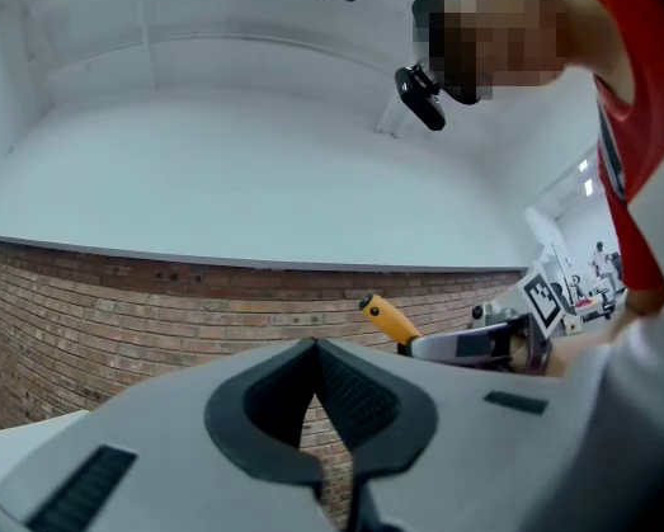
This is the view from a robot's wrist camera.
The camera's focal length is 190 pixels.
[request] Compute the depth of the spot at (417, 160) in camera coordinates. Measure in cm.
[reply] 160.6 centimetres from the camera.
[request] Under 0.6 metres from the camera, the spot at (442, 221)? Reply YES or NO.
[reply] NO
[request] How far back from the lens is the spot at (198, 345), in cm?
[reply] Roughly 66.0 centimetres.
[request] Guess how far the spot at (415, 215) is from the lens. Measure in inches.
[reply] I'd say 48.8 inches.
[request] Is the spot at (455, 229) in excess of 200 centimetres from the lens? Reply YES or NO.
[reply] NO
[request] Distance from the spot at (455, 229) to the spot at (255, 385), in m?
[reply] Straight line: 1.652 metres.
